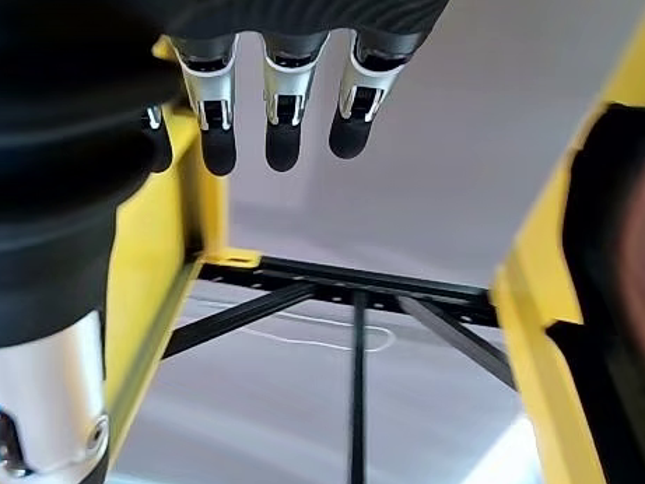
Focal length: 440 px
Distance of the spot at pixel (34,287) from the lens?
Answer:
0.057 m.
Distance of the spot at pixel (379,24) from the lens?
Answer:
0.087 m.
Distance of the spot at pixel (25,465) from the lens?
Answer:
0.074 m.
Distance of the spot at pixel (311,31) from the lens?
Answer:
0.085 m.
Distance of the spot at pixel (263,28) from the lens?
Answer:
0.082 m.
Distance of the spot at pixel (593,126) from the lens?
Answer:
0.428 m.
